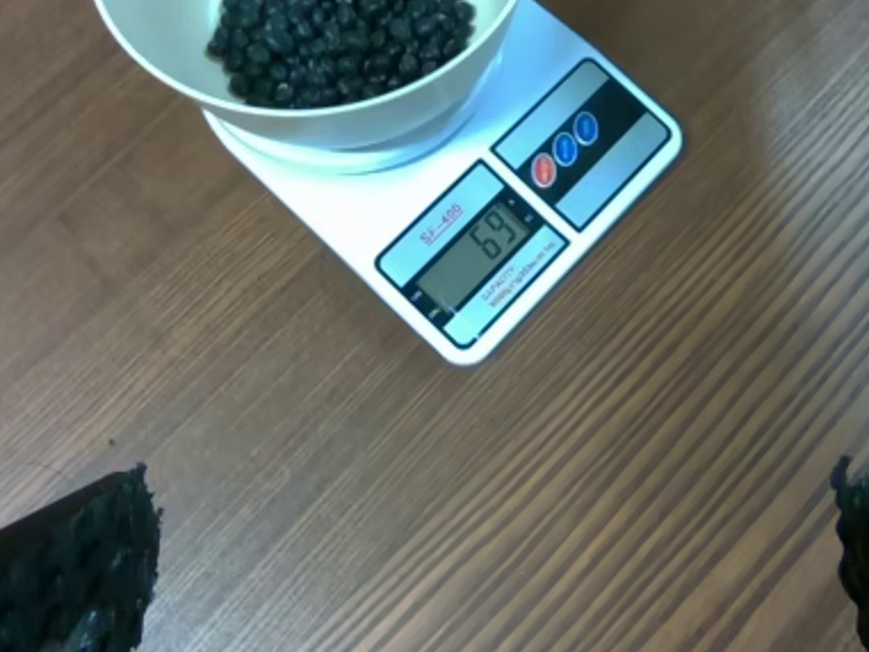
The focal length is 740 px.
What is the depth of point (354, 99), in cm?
30.8
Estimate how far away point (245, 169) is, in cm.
35.3
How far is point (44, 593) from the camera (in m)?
0.074
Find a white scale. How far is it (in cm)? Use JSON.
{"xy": [459, 210], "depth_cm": 32.4}
